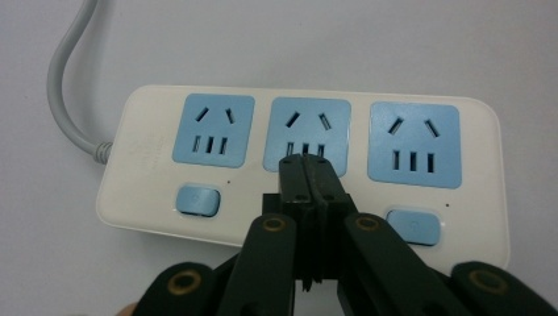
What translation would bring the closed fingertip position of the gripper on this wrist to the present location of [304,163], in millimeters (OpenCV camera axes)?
(-1, -6, -19)

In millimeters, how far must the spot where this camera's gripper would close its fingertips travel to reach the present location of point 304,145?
16

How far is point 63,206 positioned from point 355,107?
171mm

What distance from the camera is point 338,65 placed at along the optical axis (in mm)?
163

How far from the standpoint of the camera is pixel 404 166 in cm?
11.3

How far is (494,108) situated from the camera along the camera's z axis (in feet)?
0.467

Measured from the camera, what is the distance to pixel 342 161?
11.6 centimetres

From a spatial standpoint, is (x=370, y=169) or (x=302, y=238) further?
(x=370, y=169)

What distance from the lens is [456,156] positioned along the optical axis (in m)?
0.112

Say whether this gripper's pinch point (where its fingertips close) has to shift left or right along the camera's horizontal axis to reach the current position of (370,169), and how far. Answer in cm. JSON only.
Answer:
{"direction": "right", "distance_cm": 2.7}

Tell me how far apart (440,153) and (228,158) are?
87mm

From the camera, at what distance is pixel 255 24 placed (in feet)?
0.593

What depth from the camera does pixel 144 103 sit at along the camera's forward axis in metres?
0.140

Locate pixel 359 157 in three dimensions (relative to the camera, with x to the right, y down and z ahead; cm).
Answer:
(3.3, 0.0, 11.7)

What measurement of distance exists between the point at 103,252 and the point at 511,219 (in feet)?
0.664

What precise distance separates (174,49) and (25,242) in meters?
0.144

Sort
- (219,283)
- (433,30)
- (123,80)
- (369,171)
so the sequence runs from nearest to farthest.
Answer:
(219,283)
(369,171)
(433,30)
(123,80)

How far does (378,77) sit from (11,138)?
0.767 ft

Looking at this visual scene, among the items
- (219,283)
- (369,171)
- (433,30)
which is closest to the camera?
(219,283)

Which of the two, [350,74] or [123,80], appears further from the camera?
[123,80]

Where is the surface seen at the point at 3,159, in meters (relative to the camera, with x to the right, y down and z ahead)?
(-0.176, 0.001, 0.182)

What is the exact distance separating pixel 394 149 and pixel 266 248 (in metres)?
0.076

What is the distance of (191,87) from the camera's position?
13.8 centimetres

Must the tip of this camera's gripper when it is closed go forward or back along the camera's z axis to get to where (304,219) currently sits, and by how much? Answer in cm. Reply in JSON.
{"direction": "back", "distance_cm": 3.7}

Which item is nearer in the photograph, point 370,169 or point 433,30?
point 370,169

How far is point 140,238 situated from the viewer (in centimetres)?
15.2

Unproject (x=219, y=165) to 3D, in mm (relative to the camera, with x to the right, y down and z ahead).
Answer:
(-26, 3, 124)
